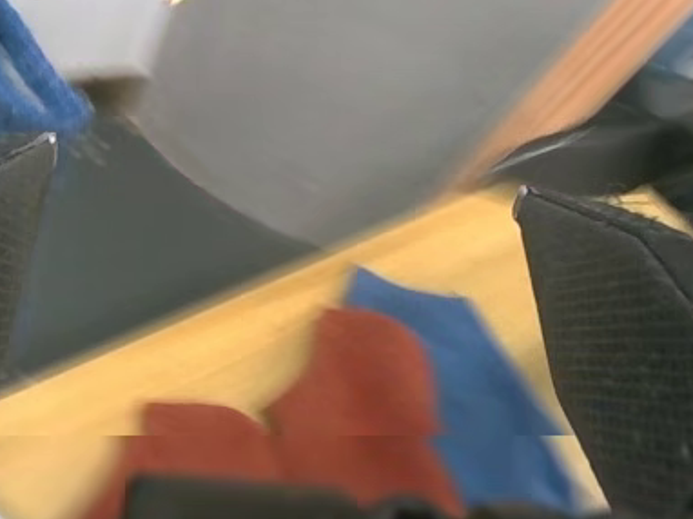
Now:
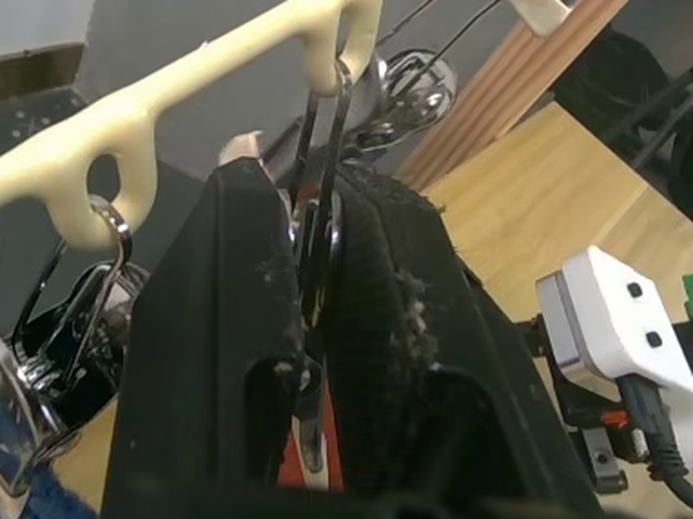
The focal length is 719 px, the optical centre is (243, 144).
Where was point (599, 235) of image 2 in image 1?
hidden
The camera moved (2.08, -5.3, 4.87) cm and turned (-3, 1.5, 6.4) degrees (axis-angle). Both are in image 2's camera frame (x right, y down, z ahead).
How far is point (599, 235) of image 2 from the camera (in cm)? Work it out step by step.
Same point in image 1: hidden, so can't triangulate
Depth by eye: about 46.5 cm
